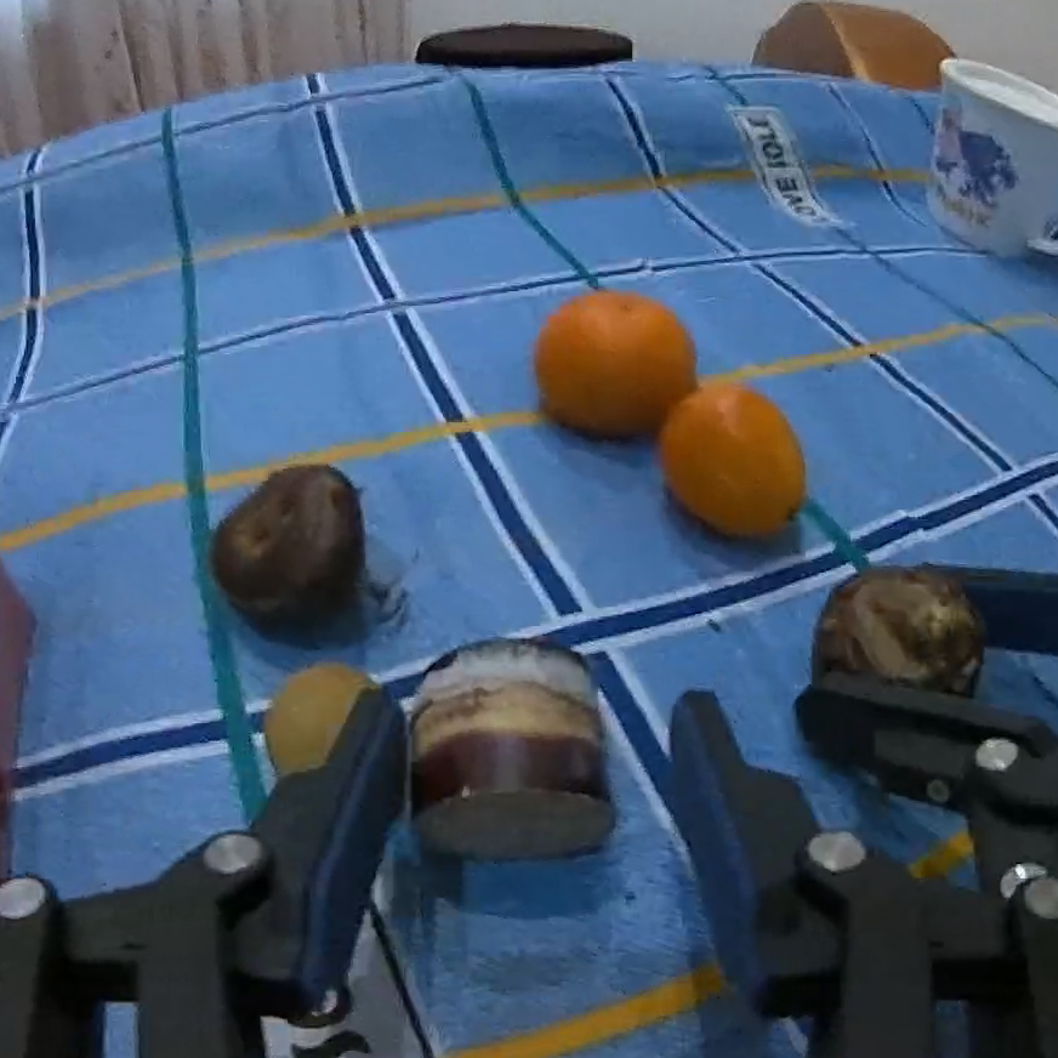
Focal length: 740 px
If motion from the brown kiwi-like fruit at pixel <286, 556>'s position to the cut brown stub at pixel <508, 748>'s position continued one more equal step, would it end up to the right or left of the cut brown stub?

right

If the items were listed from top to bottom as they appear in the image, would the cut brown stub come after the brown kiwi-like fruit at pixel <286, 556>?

yes

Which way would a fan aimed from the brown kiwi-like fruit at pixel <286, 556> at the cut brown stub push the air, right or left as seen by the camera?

right

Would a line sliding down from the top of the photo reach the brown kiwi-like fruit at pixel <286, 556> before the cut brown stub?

yes

